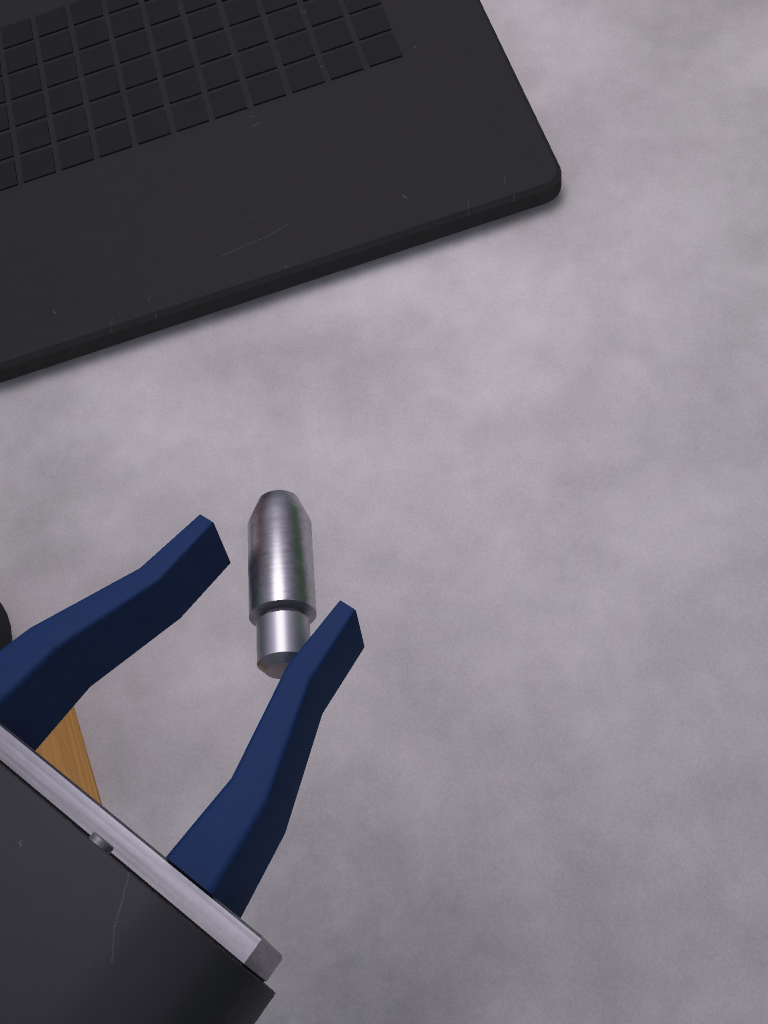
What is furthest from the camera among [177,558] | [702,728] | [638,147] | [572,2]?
[572,2]

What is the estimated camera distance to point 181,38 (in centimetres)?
47.5

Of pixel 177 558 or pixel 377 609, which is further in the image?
pixel 377 609

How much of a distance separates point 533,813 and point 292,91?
0.336 m

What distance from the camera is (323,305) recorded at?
1.354ft

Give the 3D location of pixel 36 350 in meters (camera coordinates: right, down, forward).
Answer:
(-0.149, -0.069, 0.412)

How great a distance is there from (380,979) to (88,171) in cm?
36.6

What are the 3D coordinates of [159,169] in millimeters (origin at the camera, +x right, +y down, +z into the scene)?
(-103, -158, 443)

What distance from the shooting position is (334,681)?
8.61 inches

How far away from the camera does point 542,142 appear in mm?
415

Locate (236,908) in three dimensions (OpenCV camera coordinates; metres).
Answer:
(-0.030, 0.080, 0.194)

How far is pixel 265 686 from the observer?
1.145ft

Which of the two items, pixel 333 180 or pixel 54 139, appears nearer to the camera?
pixel 333 180

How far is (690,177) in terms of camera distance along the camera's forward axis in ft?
1.345

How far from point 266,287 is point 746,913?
0.974 ft

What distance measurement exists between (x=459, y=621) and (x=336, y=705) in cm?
5.3

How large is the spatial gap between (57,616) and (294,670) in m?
0.057

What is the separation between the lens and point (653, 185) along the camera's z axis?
411 mm

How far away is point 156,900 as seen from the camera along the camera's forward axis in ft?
0.548

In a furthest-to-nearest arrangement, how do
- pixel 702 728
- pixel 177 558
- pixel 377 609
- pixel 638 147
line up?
1. pixel 638 147
2. pixel 377 609
3. pixel 702 728
4. pixel 177 558

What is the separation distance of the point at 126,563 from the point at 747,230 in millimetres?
285

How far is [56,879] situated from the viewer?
0.170m

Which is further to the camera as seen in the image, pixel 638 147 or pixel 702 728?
pixel 638 147
